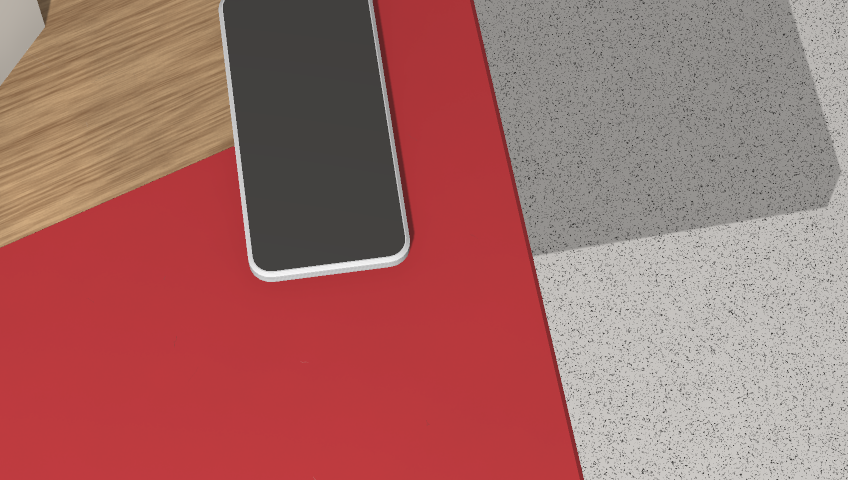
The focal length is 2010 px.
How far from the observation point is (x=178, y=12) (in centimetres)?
89.9

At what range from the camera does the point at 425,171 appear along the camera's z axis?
34.12 inches

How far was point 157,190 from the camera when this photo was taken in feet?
2.827

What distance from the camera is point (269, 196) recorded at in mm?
851

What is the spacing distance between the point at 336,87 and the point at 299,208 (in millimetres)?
60

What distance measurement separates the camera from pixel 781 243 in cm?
179.0

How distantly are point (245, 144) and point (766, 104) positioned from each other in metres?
1.066

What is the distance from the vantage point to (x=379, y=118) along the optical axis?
0.868 m

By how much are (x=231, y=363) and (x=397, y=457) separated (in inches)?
3.14

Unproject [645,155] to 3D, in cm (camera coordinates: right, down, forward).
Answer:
(20.2, -7.7, 182.6)

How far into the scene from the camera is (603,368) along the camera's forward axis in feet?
5.702

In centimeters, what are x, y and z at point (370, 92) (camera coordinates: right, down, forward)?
(-2.3, -6.4, 87.3)

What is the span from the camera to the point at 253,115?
2.847 ft

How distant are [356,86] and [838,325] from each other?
3.204 feet

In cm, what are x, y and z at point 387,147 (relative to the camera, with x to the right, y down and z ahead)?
(-1.6, -4.0, 86.2)

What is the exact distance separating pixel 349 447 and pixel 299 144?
0.447 feet

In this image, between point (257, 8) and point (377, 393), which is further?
point (257, 8)

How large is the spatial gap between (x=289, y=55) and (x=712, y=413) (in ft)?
3.032

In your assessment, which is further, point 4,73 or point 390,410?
point 4,73

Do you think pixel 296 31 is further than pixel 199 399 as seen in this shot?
Yes

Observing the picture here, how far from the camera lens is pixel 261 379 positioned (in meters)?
0.825
